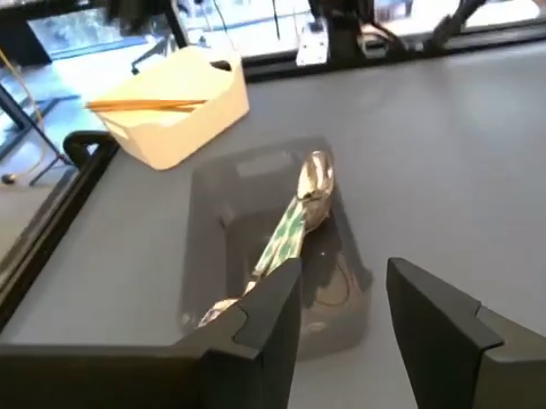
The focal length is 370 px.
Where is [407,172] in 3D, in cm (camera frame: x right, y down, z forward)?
(15.7, -3.8, 41.5)

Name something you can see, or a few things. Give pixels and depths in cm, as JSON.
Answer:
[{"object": "white tub", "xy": [198, 123], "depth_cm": 51.9}]

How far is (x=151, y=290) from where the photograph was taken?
0.388 m

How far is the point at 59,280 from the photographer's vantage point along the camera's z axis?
0.429 meters

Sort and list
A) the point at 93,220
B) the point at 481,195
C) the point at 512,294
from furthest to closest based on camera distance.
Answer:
the point at 93,220, the point at 481,195, the point at 512,294

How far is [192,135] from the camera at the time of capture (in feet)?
1.715

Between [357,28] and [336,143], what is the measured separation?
0.221 meters

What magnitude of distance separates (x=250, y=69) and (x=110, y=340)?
48.2cm

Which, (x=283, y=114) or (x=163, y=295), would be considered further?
(x=283, y=114)

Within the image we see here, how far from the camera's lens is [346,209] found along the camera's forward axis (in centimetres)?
39.8

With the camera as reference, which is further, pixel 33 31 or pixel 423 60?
pixel 33 31

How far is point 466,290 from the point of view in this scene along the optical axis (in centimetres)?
30.2

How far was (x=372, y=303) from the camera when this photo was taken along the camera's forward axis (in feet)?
1.037

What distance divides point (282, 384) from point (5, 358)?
5.2cm

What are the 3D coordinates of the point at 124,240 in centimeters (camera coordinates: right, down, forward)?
(-17.3, 4.2, 45.0)

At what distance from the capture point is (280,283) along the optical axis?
86mm

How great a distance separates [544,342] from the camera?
0.057m

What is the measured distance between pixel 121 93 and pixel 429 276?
554 millimetres
